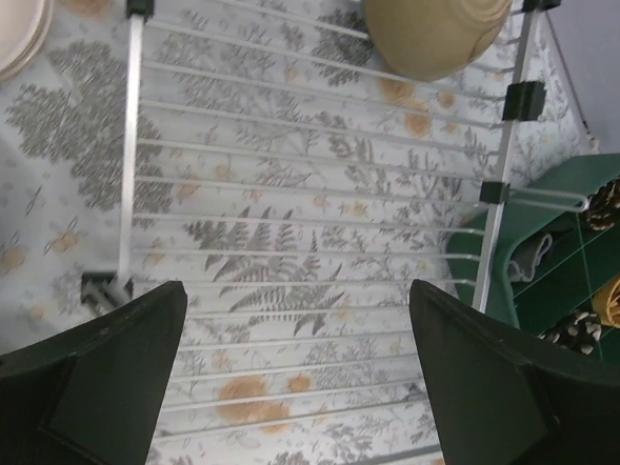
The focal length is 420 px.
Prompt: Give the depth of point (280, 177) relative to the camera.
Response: 34.3 cm

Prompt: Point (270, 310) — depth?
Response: 36.1 cm

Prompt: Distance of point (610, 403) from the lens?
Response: 5.3 cm

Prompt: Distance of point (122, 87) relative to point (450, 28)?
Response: 22.7 cm

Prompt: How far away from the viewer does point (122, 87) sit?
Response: 28.4 cm

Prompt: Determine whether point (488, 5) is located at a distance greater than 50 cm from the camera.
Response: No

